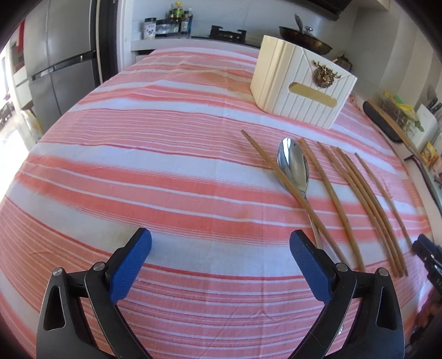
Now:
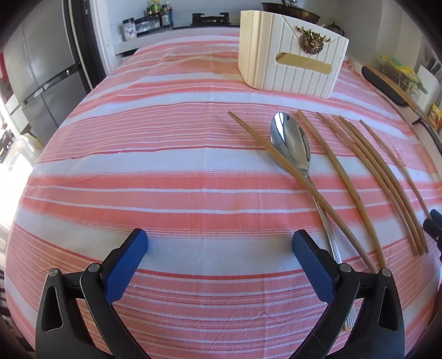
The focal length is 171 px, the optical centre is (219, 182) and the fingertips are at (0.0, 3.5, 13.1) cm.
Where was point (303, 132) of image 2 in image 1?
[305, 158]
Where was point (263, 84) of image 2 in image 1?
[272, 108]
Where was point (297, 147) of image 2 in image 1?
[299, 170]
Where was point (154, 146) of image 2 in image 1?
[168, 149]
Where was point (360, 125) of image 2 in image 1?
[354, 157]
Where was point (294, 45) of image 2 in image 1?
[308, 78]
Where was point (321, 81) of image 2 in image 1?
[325, 113]
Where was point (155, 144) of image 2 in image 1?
[169, 147]
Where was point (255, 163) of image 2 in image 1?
[261, 180]
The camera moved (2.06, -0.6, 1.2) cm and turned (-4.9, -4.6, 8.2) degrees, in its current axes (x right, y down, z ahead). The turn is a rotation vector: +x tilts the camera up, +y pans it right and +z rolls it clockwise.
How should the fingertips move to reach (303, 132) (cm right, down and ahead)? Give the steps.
Match in image 1: (305, 158)
Lens distortion: large, but it has little effect on this depth
Corrected for the turn = (305, 158) rotated by (4.9, 4.6, -8.2) degrees = (319, 128)
Parallax in x = 319 - 303 = 16 px
Pixels from centre = 319 - 219 = 100 px
Depth = (focal length * move right - pixels from centre * move ahead) / parallax = (171 * 2.06 - 100 * 1.2) / 16 = (352.26 - 120) / 16 = 232.26 / 16 = 14.5 cm
Right of the camera: about 8.0 cm
Down from the camera: about -4.8 cm
Offset = (right, down, depth) - fingertips = (8.0, -4.8, 14.5) - (0.0, 3.5, 13.1) = (8.0, -8.3, 1.4) cm
Would closing now pinch that exact spot? no
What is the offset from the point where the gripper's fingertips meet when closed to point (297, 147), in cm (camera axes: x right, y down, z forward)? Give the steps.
Match in image 1: (299, 170)
Lens distortion: small
Corrected for the turn = (299, 170) rotated by (4.9, 4.6, -8.2) degrees = (314, 141)
Parallax in x = 314 - 297 = 17 px
Pixels from centre = 314 - 219 = 95 px
Depth = (focal length * move right - pixels from centre * move ahead) / parallax = (171 * 2.06 - 95 * 1.2) / 17 = (352.26 - 114) / 17 = 238.26 / 17 = 14.0 cm
Right of the camera: about 7.0 cm
Down from the camera: about -3.2 cm
Offset = (right, down, depth) - fingertips = (7.0, -3.2, 14.0) - (0.0, 3.5, 13.1) = (7.0, -6.7, 0.9) cm
Would closing now pinch that exact spot? no
